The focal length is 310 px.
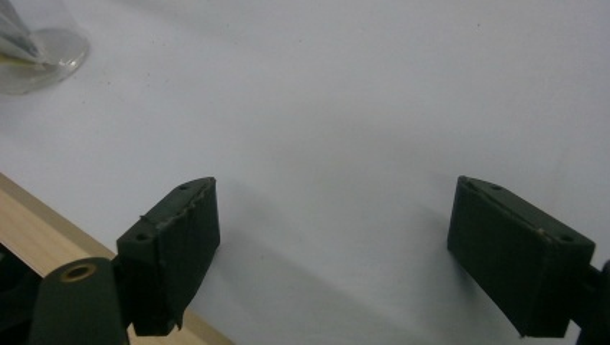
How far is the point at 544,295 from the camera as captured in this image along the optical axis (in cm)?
6.1

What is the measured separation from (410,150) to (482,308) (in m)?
0.062

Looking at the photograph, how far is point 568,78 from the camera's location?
0.144 meters

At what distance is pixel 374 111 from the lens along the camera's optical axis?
13.5 centimetres

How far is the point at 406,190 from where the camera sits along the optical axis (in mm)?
117

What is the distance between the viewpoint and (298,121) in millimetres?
133

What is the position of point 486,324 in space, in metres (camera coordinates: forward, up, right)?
(0.082, -0.040, 0.048)

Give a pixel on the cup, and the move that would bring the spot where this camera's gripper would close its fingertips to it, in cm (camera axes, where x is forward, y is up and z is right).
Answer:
[36, 46], offset (2.6, 6.3, -12.8)

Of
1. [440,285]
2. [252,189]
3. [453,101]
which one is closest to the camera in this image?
[440,285]

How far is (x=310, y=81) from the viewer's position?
0.144m

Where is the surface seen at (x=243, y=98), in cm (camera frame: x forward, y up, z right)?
(13.9, 3.3, -2.7)

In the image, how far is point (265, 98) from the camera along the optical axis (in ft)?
0.457

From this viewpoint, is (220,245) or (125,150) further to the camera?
(125,150)

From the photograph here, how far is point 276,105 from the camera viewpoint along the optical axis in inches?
5.40

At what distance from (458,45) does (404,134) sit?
6.4 cm

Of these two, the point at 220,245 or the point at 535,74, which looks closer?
the point at 220,245

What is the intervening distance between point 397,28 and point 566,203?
0.110 meters

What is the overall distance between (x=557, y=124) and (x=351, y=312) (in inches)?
4.63
